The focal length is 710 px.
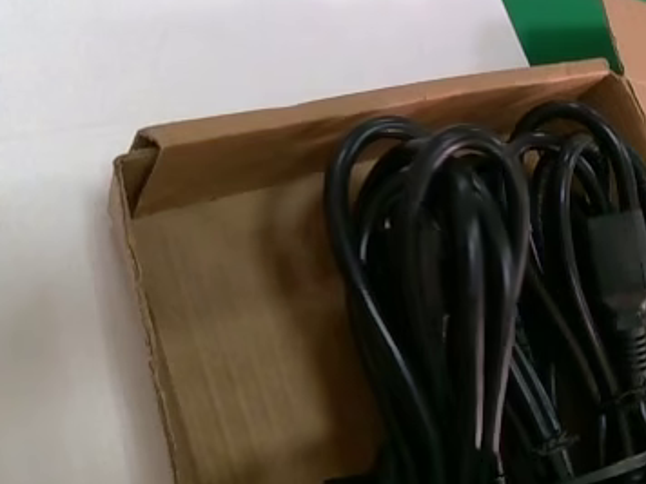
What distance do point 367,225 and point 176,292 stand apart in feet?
0.209

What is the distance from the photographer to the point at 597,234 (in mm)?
205

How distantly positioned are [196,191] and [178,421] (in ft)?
0.215

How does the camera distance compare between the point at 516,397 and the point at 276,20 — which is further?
the point at 276,20

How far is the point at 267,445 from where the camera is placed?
0.704ft

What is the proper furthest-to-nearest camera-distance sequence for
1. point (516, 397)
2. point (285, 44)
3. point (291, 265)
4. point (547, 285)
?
point (285, 44) → point (291, 265) → point (547, 285) → point (516, 397)

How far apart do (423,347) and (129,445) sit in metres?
0.092

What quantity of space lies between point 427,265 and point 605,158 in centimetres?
9.4

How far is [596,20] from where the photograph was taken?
352mm

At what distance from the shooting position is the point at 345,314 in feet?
0.772

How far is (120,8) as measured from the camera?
23.7 cm

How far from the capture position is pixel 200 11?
24.9 cm

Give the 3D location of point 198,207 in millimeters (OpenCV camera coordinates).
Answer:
(-37, -11, 225)

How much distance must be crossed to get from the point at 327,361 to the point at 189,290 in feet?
0.158

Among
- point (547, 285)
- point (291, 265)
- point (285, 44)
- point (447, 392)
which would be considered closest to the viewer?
point (447, 392)

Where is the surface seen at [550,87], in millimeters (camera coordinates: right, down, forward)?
(81, -55, 244)

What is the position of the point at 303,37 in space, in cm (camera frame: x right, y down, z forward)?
(-0.7, -7.6, 26.4)

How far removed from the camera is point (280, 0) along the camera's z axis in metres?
0.264

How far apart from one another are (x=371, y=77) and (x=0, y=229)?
13.9 cm

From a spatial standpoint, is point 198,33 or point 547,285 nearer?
point 547,285

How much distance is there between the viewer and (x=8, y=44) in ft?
0.719

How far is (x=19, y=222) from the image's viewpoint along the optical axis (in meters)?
0.208
